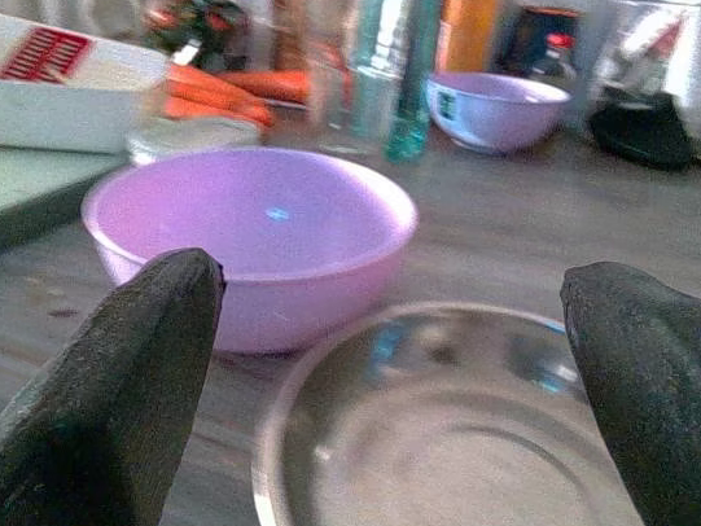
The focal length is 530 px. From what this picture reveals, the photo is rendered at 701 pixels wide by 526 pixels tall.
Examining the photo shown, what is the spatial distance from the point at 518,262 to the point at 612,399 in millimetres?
229

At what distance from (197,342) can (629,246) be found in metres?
0.323

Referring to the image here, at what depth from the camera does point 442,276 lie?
0.281 m

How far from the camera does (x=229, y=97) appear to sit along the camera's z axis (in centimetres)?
48.6

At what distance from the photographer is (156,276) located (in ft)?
0.263

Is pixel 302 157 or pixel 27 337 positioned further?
pixel 302 157

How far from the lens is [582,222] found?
36.7 centimetres

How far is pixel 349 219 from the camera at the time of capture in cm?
24.9

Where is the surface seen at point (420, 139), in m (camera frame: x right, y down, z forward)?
(0.059, -0.104, 0.439)

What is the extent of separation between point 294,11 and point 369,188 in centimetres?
46.3

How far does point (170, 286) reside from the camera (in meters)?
0.077

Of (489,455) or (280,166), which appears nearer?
(489,455)

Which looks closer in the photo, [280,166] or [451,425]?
[451,425]

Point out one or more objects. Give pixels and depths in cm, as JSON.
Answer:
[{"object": "steel plate", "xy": [454, 437], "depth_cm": 17.5}]

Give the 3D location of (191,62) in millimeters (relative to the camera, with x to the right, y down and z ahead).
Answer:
(-181, -228, 583)

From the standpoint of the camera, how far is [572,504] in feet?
0.524

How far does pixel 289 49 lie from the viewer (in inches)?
25.26
